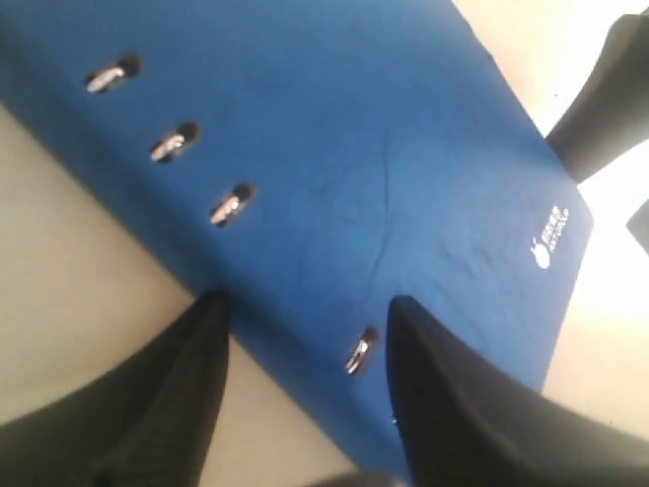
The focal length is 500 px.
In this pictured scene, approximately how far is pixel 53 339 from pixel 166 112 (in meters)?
0.059

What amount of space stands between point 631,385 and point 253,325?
0.625ft

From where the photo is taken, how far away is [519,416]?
0.236ft

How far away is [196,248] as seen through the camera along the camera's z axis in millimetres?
117

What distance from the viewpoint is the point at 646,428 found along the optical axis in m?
0.225

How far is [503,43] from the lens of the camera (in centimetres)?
23.8

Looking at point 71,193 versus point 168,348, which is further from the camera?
point 71,193

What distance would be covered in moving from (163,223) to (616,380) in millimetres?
206

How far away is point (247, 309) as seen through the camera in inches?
4.82

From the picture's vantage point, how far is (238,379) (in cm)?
13.6

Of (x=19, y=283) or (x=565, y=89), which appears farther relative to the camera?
(x=565, y=89)

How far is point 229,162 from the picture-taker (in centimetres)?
12.2

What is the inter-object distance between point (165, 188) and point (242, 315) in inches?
1.46

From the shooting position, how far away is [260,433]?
13.7 cm

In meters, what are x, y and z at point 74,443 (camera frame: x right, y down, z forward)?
(-0.031, 0.027, 0.062)

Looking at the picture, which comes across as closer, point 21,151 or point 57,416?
point 57,416

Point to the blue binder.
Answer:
(356,153)

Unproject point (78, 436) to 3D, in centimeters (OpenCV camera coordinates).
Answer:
(-3.1, 2.7, 6.4)
